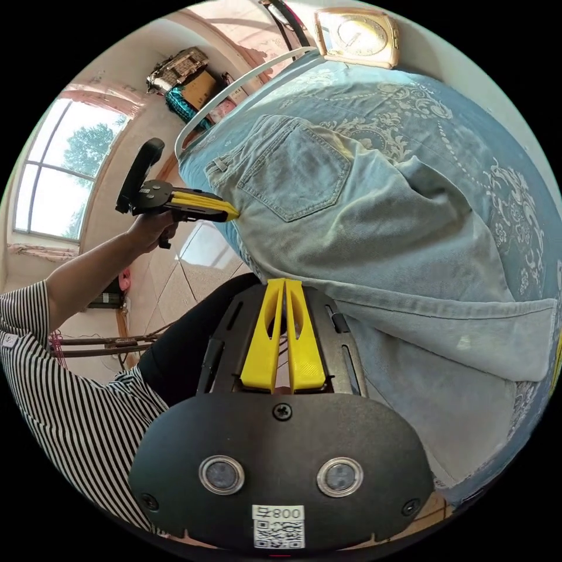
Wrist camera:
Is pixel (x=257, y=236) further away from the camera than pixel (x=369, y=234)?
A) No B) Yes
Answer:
B
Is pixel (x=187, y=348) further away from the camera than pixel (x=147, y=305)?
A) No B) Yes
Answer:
A
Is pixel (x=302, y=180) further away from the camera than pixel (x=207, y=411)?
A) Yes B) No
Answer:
A
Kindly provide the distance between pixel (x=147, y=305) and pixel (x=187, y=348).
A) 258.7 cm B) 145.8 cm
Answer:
A
